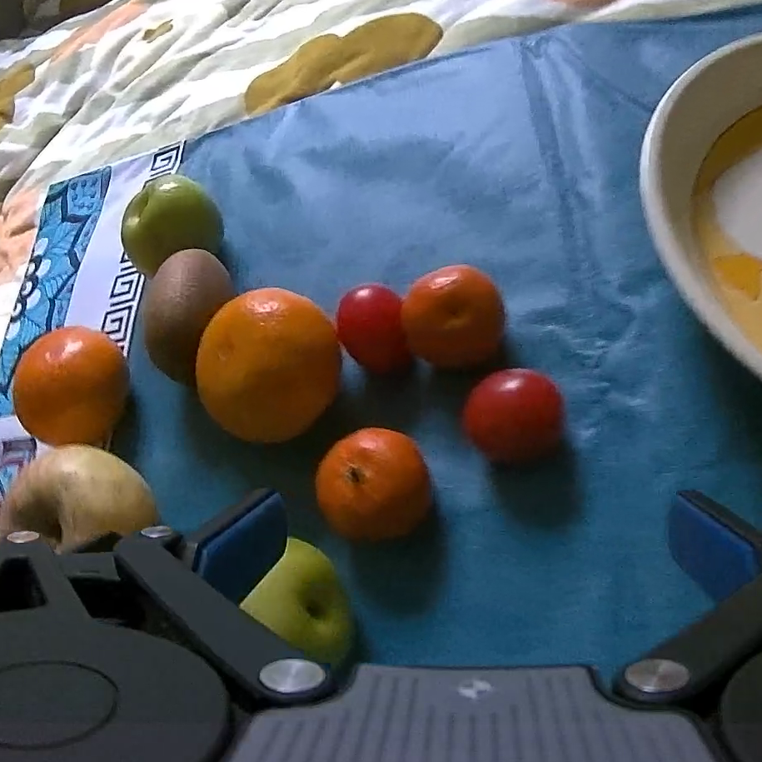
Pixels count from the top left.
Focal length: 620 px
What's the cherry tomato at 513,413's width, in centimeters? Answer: Roughly 3.4 cm.
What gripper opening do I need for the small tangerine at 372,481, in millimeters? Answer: Roughly 39 mm.
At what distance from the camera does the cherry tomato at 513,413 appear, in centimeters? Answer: Roughly 20.0 cm.
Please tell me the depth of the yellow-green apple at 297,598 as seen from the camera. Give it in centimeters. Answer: Roughly 17.1 cm.
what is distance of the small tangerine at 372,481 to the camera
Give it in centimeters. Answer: Roughly 19.4 cm.
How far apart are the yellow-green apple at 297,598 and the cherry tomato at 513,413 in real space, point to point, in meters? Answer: Roughly 0.090 m.
